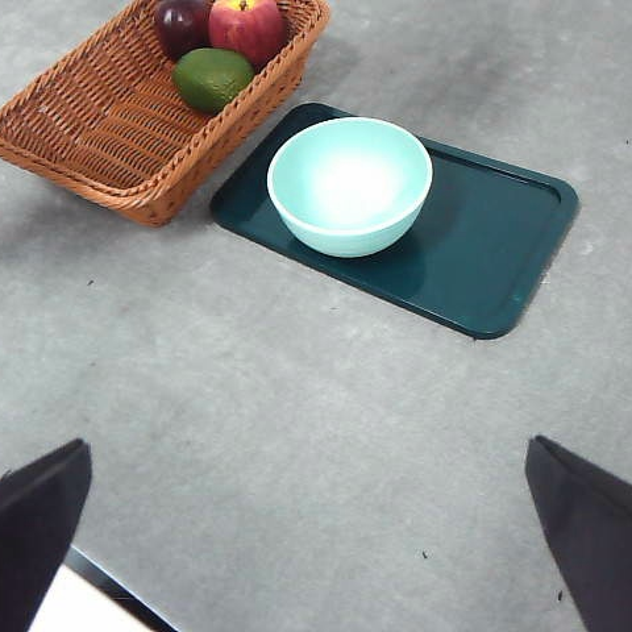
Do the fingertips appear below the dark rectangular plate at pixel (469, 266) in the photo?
Yes.

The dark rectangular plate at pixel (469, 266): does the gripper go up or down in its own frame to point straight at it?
In the gripper's frame, pointing straight at the dark rectangular plate at pixel (469, 266) requires the gripper to move down.

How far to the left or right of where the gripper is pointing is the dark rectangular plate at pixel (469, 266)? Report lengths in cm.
For the dark rectangular plate at pixel (469, 266): 12.0 centimeters right.

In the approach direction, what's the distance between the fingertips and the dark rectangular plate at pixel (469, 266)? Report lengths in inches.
Approximately 12.7 inches.

